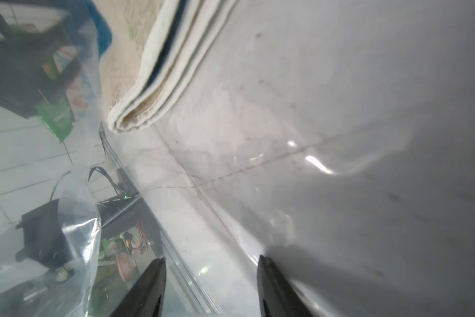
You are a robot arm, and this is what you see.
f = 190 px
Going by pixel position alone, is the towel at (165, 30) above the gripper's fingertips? Yes.
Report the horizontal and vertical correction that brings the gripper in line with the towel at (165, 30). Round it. Left by 0.02 m, up by 0.10 m.
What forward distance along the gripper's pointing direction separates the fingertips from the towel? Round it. 0.02 m.
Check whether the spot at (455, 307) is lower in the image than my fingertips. Yes.
